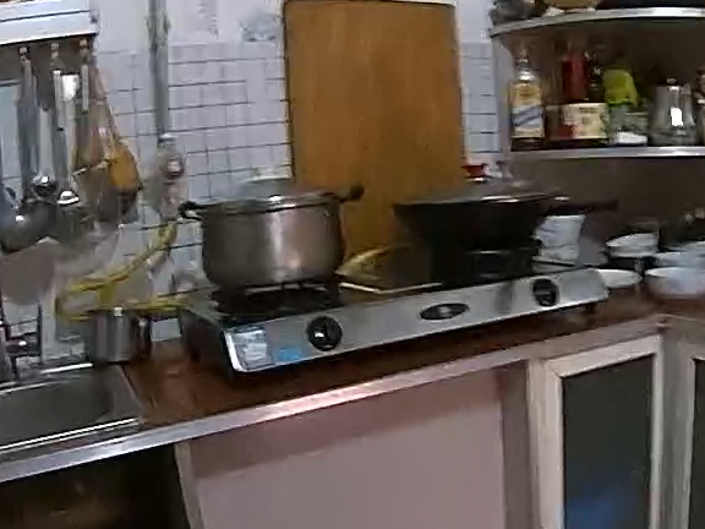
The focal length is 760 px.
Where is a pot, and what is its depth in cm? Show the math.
Location: (274, 234)
Endpoints: (268, 179), (282, 286)
Span in pixels = √((282 - 268)² + (286 - 179)²) = 108 px
Physical span ≈ 17.8 cm
Distance = focal length × physical span / span in pixels = 760 × 17.8 / 108 = 125.3 cm
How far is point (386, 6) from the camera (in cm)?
157.2
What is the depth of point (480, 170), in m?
1.80
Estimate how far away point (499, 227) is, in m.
1.37
